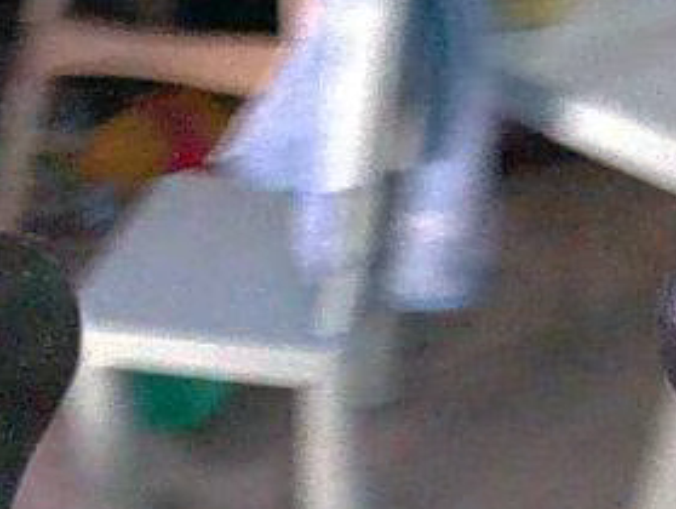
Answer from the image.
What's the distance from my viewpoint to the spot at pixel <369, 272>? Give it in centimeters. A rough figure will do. 92
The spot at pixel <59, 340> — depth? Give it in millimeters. 99
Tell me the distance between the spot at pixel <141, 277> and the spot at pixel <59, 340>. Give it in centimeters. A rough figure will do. 86
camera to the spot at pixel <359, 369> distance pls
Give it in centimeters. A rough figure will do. 99
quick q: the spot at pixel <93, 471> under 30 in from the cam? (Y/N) N
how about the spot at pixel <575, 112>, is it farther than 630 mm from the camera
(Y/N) Y
